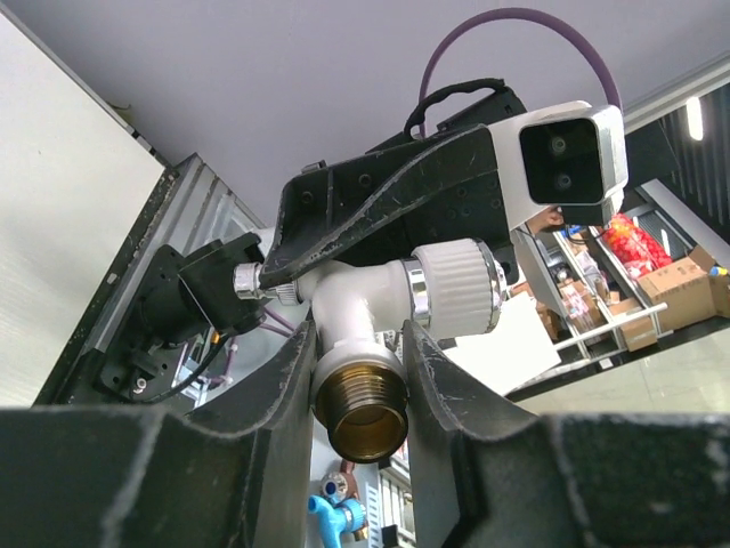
What's the depth to point (623, 166) in m? Answer: 0.210
Q: distance between point (204, 263) and point (42, 264) in m? Answer: 0.147
Can you see whether point (655, 111) or point (204, 263) is farther from the camera? Answer: point (655, 111)
Which is more close to camera, point (42, 264) or point (475, 198)? Answer: point (475, 198)
Determine whether point (552, 362) or point (372, 120) is closer to the camera. Answer: point (372, 120)
